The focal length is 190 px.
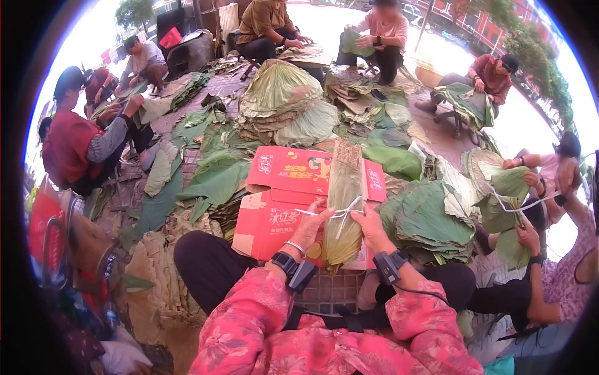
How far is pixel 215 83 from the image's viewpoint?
4.375ft

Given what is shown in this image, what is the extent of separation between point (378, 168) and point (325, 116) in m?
0.551

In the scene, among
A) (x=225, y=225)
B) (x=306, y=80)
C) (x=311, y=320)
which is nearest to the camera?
(x=311, y=320)

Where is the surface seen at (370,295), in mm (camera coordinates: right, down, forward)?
(188, 361, 587)

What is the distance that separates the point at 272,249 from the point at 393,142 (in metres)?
0.781

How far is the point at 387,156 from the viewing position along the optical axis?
825 millimetres

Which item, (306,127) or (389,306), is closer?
(389,306)

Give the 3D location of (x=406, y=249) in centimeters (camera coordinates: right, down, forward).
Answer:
(27.2, 17.0, 52.0)

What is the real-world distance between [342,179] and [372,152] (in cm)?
45.4

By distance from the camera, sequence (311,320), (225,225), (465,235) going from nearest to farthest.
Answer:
(311,320), (465,235), (225,225)

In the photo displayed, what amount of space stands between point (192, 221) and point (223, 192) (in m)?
0.178

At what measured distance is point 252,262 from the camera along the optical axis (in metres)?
0.498

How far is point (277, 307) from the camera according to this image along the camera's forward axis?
0.981 ft

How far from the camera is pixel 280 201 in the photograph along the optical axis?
21.74 inches

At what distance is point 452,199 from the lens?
1.941ft

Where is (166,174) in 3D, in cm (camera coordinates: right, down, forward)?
(-83.4, -10.5, 81.8)

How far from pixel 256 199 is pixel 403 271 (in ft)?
1.449

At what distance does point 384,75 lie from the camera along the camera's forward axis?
3.850ft

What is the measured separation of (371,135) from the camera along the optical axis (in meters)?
0.995

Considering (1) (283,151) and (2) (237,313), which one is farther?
(1) (283,151)

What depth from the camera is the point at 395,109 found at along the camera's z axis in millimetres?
1082

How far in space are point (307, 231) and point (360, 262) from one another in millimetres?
208

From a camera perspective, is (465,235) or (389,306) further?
(465,235)
